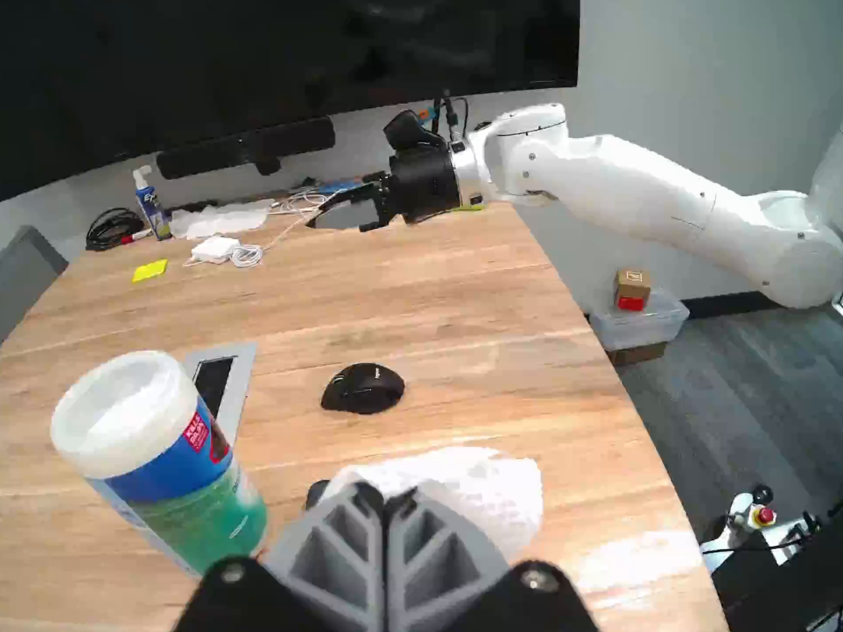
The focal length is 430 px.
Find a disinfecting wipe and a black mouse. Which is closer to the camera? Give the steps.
Disinfecting wipe: at (133, 426), depth ≈ 27.1 cm
Black mouse: at (368, 387), depth ≈ 52.5 cm
Depths: 27.1 < 52.5
Answer: disinfecting wipe
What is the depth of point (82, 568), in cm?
42.2
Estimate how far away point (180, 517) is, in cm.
32.3
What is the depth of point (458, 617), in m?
0.06
